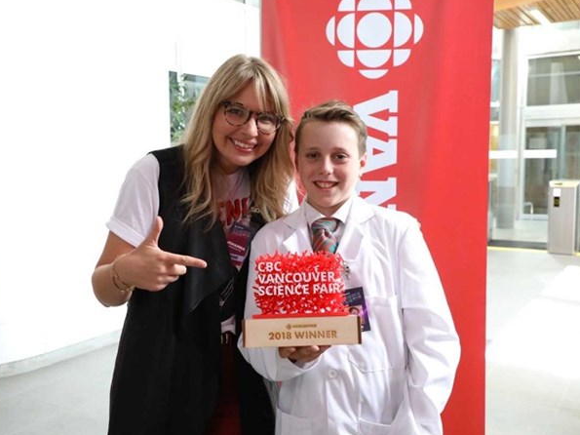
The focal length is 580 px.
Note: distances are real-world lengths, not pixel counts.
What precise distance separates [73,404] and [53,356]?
33.0 inches

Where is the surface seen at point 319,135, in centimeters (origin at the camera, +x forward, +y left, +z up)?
(161, -8, 23)

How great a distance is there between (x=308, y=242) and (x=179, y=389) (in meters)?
0.58

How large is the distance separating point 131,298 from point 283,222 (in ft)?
1.69

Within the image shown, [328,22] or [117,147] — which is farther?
[117,147]

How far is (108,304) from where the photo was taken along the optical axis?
5.81ft

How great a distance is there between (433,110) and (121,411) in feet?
5.54

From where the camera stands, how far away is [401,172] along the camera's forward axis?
2541mm

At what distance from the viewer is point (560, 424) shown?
3.72 meters

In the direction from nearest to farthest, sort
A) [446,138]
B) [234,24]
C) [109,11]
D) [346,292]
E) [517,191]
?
[346,292] → [446,138] → [109,11] → [234,24] → [517,191]

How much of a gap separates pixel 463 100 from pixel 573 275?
5.30 meters

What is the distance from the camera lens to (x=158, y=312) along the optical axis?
1.70 meters

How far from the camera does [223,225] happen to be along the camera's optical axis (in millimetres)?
1807

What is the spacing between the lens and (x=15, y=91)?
4270mm

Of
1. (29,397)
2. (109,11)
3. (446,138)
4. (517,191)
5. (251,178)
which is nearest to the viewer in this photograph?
(251,178)

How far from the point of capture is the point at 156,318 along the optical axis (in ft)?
5.58

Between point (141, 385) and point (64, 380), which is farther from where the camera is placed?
point (64, 380)

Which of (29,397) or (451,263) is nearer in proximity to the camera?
(451,263)

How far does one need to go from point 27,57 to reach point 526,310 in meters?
5.23

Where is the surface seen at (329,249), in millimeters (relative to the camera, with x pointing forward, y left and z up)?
(1632, -111, -88)

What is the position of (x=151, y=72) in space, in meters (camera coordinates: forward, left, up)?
(5.27, 1.26, 1.32)

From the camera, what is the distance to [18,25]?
4256mm

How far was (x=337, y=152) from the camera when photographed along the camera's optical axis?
160 centimetres
